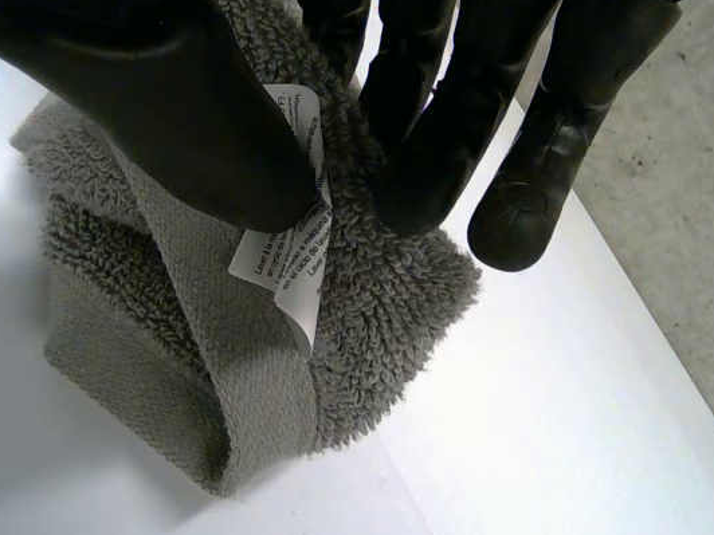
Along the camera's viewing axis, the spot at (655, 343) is 23.1 inches out.
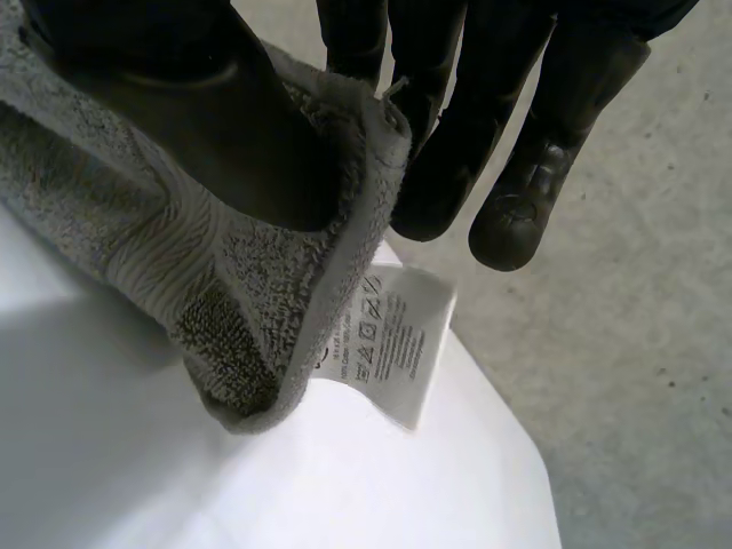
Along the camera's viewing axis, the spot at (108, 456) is 6.5 inches out.
